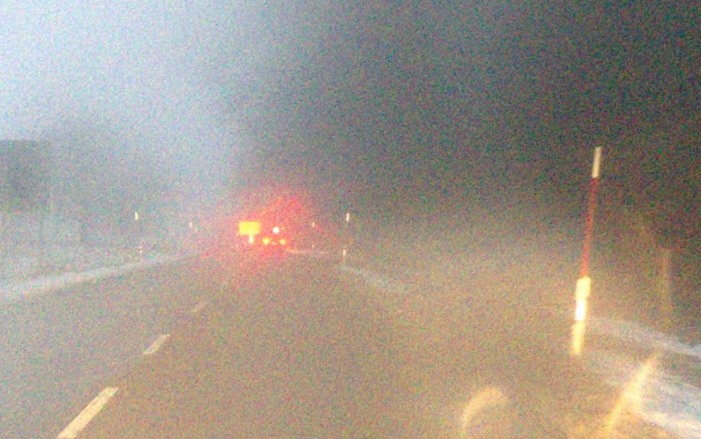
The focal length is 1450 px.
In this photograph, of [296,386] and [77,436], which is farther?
[296,386]

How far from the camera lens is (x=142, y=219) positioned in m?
63.1

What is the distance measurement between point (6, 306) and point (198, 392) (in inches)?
493

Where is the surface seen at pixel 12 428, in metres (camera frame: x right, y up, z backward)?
(-2.43, -1.43, -10.29)

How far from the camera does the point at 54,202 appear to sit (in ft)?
134

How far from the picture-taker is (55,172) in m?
40.9

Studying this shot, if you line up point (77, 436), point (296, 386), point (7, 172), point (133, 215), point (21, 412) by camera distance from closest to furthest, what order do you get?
1. point (77, 436)
2. point (21, 412)
3. point (296, 386)
4. point (7, 172)
5. point (133, 215)

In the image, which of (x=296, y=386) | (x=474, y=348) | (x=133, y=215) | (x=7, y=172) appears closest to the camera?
(x=296, y=386)

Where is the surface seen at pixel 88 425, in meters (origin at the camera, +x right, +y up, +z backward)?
(-1.91, -1.43, -10.45)

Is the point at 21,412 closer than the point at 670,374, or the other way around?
the point at 21,412

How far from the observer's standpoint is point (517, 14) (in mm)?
26631

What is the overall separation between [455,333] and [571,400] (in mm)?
7961

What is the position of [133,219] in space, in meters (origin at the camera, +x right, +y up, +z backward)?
(-9.53, 0.01, -63.05)

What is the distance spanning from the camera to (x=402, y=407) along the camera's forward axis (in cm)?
1204

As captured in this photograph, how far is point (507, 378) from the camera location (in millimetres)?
14337

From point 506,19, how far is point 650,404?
624 inches

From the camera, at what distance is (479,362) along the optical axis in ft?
52.5

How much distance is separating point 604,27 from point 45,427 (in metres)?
18.0

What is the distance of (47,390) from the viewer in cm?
1232

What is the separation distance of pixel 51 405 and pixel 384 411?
8.66ft

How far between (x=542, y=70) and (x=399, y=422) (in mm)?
18354

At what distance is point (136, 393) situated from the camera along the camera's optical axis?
12235 mm

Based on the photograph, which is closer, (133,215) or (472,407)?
(472,407)
